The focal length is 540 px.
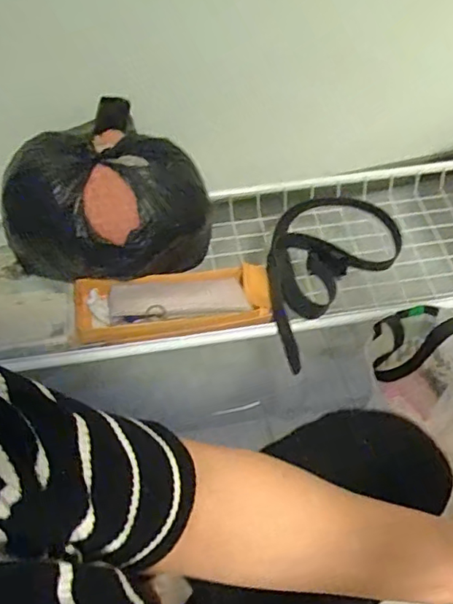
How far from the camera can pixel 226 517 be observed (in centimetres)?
37.1

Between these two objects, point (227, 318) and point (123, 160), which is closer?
point (123, 160)

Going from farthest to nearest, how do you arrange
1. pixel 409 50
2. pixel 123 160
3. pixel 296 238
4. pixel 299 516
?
pixel 409 50, pixel 296 238, pixel 123 160, pixel 299 516

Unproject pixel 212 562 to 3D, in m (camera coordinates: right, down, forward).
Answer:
(-0.010, 0.185, 0.385)

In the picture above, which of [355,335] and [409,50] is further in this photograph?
[409,50]

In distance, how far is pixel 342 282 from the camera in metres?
0.916

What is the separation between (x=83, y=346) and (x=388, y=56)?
32.50 inches

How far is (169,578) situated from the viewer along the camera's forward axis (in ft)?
1.291

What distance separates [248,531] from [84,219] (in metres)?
0.470

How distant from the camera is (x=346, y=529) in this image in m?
0.383

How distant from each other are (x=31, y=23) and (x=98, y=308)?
0.380 m

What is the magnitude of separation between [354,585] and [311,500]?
0.076 meters

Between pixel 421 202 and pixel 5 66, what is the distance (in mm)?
749

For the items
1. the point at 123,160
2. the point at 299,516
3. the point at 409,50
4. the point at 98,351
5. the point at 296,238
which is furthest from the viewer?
the point at 409,50

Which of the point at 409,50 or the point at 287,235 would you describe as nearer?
the point at 287,235

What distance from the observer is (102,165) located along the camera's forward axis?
732mm

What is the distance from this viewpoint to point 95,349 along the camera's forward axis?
813 mm

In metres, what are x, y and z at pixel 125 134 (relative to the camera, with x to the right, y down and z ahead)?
(-0.142, -0.234, 0.765)

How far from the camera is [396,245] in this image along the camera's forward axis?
955 millimetres

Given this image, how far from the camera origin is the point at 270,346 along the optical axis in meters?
0.974

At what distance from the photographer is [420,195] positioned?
3.459ft

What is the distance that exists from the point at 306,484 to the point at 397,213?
755mm

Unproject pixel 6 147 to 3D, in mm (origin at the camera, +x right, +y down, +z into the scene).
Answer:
(-354, -248, 883)
